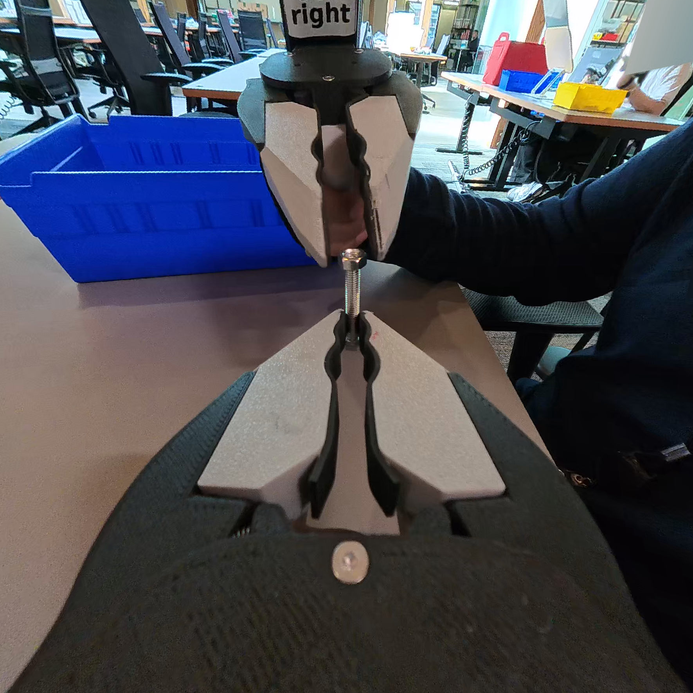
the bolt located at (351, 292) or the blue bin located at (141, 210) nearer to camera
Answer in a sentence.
Measured from the camera, the closer of the bolt located at (351, 292) and the blue bin located at (141, 210) is the bolt.

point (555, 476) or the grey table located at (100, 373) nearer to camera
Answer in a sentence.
Measured from the camera, the closer of point (555, 476) and the grey table located at (100, 373) is point (555, 476).

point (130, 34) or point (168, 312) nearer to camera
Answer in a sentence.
Measured from the camera, the closer of point (130, 34) and point (168, 312) is point (168, 312).

